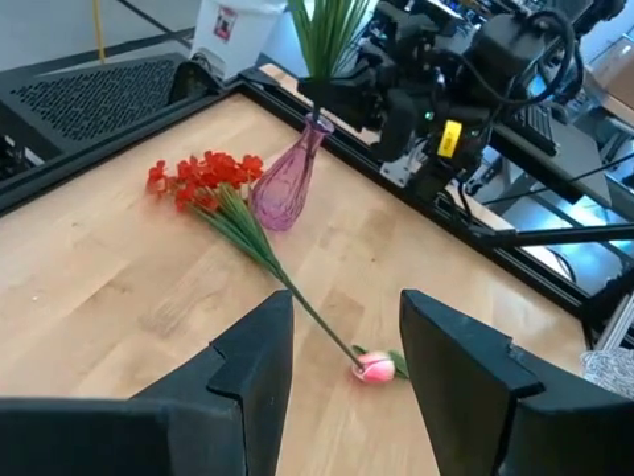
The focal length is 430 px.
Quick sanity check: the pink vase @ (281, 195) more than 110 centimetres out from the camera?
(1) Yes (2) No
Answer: (2)
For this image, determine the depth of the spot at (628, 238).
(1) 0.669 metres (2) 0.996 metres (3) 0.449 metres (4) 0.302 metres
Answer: (1)
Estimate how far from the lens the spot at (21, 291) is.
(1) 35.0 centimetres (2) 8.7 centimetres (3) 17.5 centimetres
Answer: (1)
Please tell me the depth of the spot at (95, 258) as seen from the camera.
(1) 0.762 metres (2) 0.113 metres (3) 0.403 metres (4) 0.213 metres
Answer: (3)
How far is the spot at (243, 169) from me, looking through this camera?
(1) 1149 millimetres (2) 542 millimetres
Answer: (2)
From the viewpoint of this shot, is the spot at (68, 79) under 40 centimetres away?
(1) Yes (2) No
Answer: (2)
